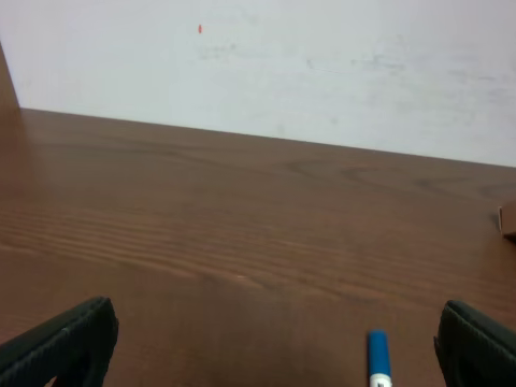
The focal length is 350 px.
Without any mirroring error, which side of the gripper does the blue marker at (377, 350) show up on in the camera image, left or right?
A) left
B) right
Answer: B
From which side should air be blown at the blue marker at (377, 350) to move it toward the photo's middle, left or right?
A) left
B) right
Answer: B
